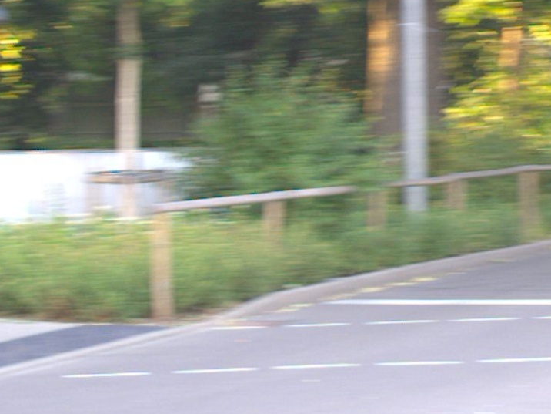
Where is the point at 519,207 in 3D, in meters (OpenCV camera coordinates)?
(2.85, 0.00, 30.82)

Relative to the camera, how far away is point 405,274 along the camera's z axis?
26313 millimetres

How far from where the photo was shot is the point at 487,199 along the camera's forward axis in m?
30.3

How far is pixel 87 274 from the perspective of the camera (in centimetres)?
2216

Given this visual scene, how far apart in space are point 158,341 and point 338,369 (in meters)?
2.64

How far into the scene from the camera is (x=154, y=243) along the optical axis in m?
24.2

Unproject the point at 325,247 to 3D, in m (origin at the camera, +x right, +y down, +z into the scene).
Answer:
(0.45, 0.37, 24.15)

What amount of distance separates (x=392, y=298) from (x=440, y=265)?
2.57m

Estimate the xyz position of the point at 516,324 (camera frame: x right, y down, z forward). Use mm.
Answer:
(1962, 948, 21432)

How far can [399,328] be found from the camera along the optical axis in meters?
21.4

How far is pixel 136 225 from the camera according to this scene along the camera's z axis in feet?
90.0

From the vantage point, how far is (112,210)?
27602mm

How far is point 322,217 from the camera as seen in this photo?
82.7ft

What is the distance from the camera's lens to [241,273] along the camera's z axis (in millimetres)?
22222
